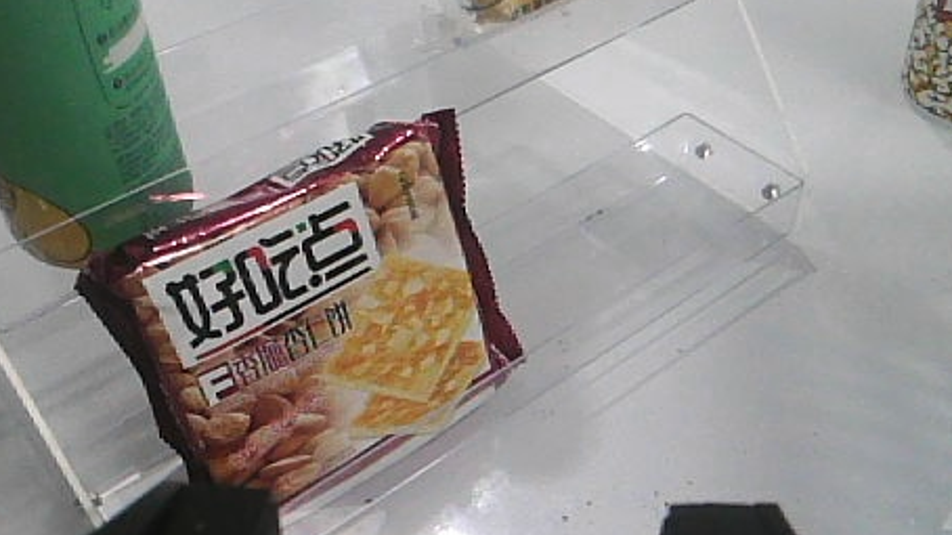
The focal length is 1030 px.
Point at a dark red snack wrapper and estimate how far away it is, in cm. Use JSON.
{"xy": [313, 322], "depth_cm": 35.7}
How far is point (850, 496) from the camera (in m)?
0.407
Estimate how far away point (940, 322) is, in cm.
47.0
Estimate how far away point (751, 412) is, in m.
0.437
